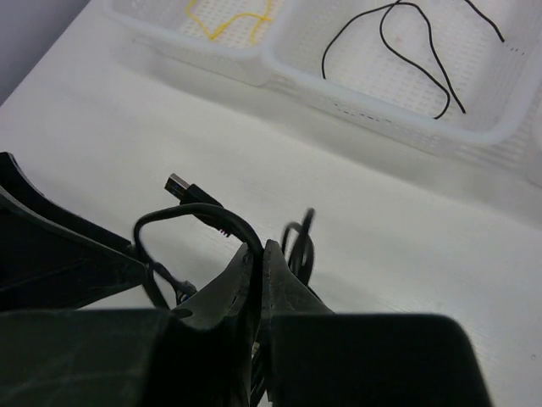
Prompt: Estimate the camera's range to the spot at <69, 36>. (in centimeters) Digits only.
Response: 58.2

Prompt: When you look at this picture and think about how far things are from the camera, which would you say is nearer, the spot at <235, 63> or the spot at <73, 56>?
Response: spot at <235, 63>

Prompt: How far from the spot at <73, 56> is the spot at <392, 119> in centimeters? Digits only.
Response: 54.7

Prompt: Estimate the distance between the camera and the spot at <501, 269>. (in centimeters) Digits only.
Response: 34.2

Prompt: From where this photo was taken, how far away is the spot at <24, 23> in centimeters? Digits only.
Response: 57.0

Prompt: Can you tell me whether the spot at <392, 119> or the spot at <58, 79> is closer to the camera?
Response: spot at <392, 119>

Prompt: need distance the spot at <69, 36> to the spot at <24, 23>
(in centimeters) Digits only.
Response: 7.3

